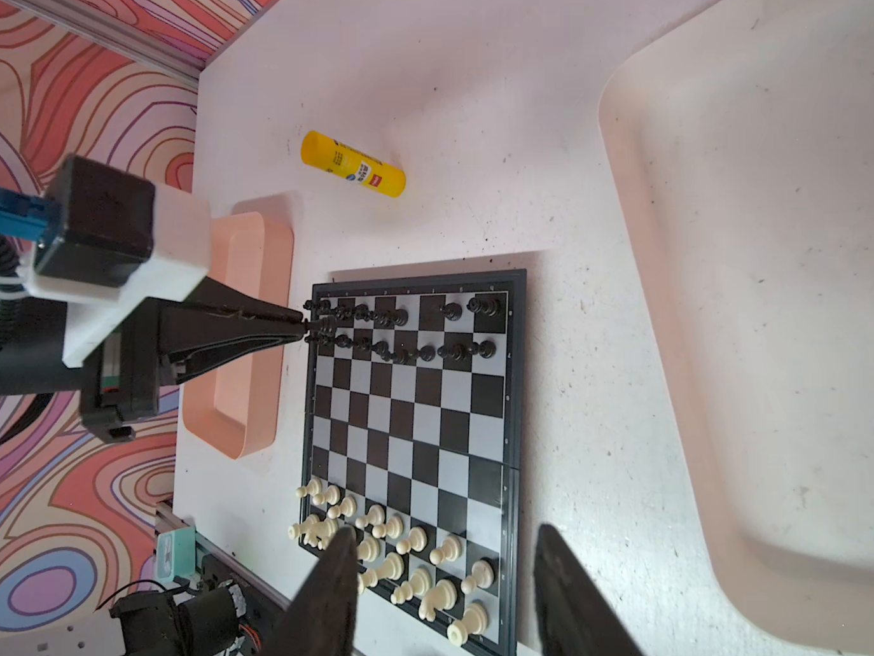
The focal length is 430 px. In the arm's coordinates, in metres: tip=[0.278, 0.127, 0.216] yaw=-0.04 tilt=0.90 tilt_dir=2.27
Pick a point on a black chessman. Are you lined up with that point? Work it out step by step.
Black chessman: at (481, 305)
Where the gripper would land, going straight down: (659, 439)
Error right in the image: about -0.106 m
Error up in the image: about 0.083 m
Image right, in the arm's axes = (cos(yaw), sin(yaw)) = (cos(-0.04), sin(-0.04)) = (0.999, -0.040)
Image up, in the arm's axes = (-sin(yaw), cos(yaw)) = (0.040, 0.999)
Move = error right * image right + error up * image up = -0.106 * (0.999, -0.040) + 0.083 * (0.040, 0.999) = (-0.103, 0.087) m
New position = tip + move = (0.278, 0.127) + (-0.103, 0.087) = (0.175, 0.214) m
Length of the move = sqrt((-0.103)^2 + 0.087^2) = 0.135 m
Lined up (within 0.02 m)? 0.135 >= 0.02, so no
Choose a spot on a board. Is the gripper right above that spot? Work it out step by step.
Board: at (413, 432)
Where the gripper would land, going straight down: (659, 439)
Error right in the image: about -0.178 m
Error up in the image: about -0.006 m
Image right, in the arm's axes = (cos(yaw), sin(yaw)) = (cos(-0.04), sin(-0.04)) = (0.999, -0.040)
Image up, in the arm's axes = (-sin(yaw), cos(yaw)) = (0.040, 0.999)
Move = error right * image right + error up * image up = -0.178 * (0.999, -0.040) + (-0.006) * (0.040, 0.999) = (-0.178, 0.001) m
New position = tip + move = (0.278, 0.127) + (-0.178, 0.001) = (0.100, 0.128) m
Length of the move = sqrt((-0.178)^2 + 0.001^2) = 0.178 m
Lined up (within 0.02 m)? 0.178 >= 0.02, so no
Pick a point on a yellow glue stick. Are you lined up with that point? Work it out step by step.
Yellow glue stick: at (324, 154)
Where the gripper would land, going straight down: (659, 439)
Error right in the image: about -0.205 m
Error up in the image: about 0.197 m
Image right, in the arm's axes = (cos(yaw), sin(yaw)) = (cos(-0.04), sin(-0.04)) = (0.999, -0.040)
Image up, in the arm's axes = (-sin(yaw), cos(yaw)) = (0.040, 0.999)
Move = error right * image right + error up * image up = -0.205 * (0.999, -0.040) + 0.197 * (0.040, 0.999) = (-0.197, 0.205) m
New position = tip + move = (0.278, 0.127) + (-0.197, 0.205) = (0.081, 0.332) m
Length of the move = sqrt((-0.197)^2 + 0.205^2) = 0.284 m
Lined up (within 0.02 m)? 0.284 >= 0.02, so no
